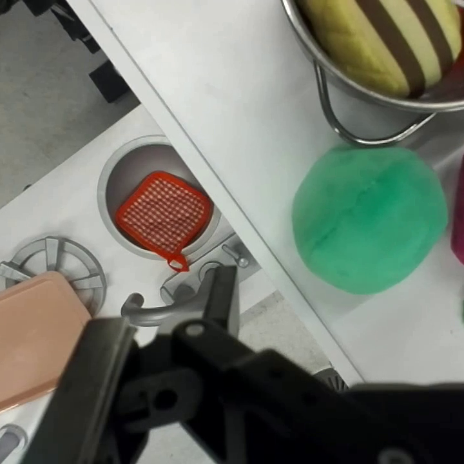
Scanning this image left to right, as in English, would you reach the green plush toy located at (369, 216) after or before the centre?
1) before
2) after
2) after
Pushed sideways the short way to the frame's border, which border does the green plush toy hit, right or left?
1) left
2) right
2) right
